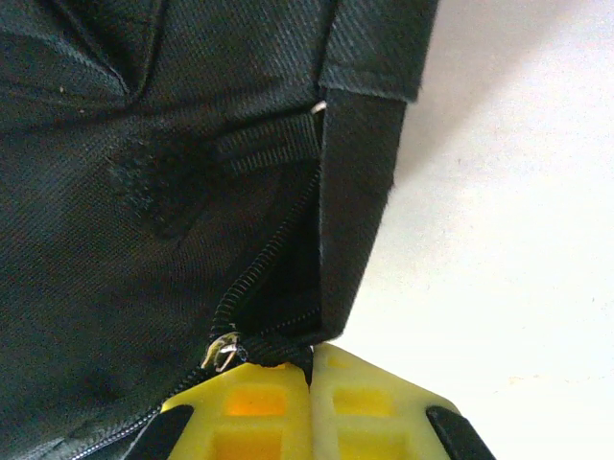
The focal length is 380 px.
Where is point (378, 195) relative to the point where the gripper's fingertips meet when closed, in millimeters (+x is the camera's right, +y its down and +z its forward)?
(19, -43, 11)

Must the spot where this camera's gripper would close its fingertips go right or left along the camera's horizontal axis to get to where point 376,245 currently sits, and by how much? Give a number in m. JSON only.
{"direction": "right", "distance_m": 0.027}

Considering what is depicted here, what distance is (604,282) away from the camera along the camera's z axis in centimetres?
13.4

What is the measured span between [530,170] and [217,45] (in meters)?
0.116

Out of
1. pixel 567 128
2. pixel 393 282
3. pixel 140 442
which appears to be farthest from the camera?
pixel 393 282

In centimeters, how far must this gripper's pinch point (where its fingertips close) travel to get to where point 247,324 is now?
2.2

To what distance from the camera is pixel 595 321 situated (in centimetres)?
13.8

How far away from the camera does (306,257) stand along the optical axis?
12.1 centimetres

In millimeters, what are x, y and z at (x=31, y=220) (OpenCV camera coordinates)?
(-104, -3, 142)

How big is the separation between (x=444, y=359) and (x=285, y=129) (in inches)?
4.42

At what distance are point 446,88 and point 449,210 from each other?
43mm

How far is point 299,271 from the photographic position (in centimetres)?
11.8

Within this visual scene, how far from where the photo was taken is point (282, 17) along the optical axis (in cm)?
11.8

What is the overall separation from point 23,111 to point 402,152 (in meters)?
0.143

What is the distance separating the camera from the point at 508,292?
142mm

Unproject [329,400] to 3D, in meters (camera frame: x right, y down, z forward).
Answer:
(0.005, 0.030, 0.066)

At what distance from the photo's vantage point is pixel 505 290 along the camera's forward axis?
14.3 centimetres

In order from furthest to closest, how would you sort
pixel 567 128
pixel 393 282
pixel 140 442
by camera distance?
pixel 393 282, pixel 567 128, pixel 140 442

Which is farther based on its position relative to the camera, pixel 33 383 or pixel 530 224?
pixel 33 383

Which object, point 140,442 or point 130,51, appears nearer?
point 140,442

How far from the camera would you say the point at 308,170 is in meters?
0.136

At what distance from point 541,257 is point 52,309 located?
0.631 feet

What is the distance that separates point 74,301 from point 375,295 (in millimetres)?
123

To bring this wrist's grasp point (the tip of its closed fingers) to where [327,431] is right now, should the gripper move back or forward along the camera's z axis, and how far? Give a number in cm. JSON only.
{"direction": "back", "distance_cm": 3.7}

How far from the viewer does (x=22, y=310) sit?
0.151 meters

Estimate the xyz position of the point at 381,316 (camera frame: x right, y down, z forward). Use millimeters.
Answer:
(32, 37, 156)
